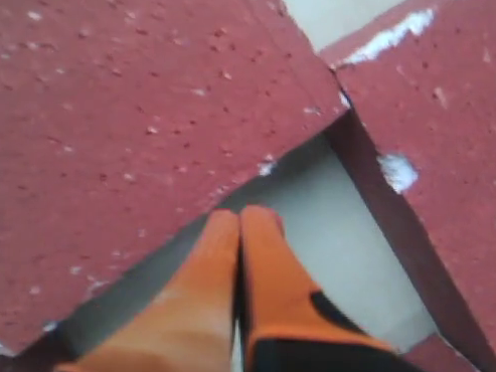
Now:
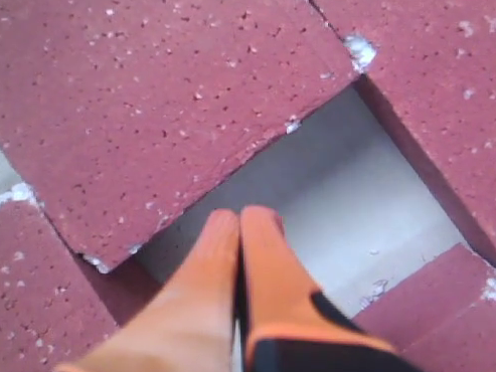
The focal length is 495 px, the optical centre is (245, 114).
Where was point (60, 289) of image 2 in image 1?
out of view
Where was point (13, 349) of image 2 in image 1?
out of view
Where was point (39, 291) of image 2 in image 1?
out of view
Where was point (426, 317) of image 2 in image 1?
out of view
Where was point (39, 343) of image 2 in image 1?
out of view
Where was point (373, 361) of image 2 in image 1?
on the gripper
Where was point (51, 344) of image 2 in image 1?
out of view
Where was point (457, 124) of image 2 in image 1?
[488, 253]
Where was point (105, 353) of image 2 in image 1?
on the gripper
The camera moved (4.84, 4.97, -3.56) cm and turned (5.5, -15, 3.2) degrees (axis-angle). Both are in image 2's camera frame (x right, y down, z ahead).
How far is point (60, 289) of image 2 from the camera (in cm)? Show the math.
Same point in image 1: out of view, so can't triangulate
Depth by eye ≈ 17.9 cm
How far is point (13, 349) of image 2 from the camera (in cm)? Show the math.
Same point in image 1: out of view, so can't triangulate
Depth by eye ≈ 18.1 cm
